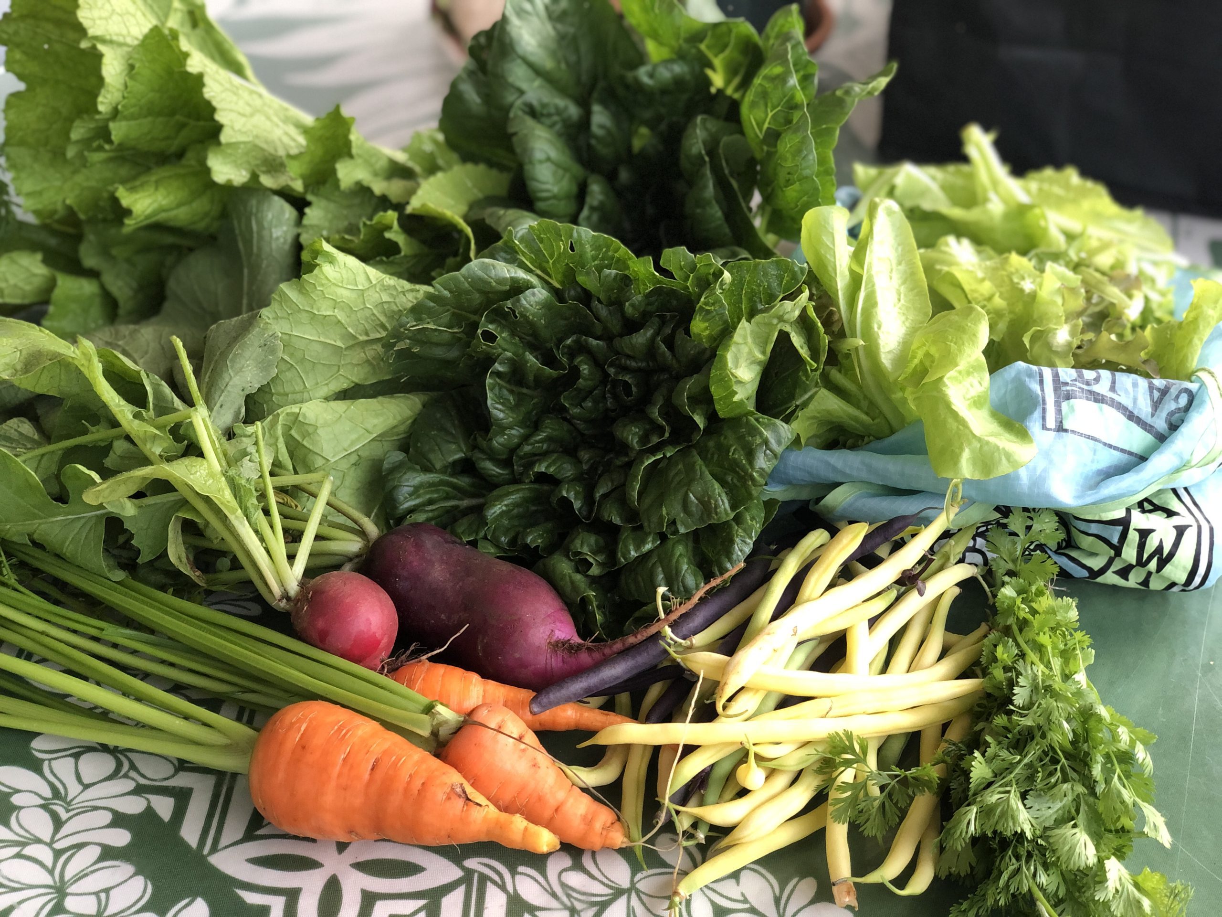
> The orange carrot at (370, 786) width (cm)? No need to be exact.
That'd be about 4 centimetres.
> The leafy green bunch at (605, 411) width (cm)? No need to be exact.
That'd be about 19 centimetres.
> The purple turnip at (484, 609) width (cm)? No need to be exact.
That'd be about 5 centimetres.
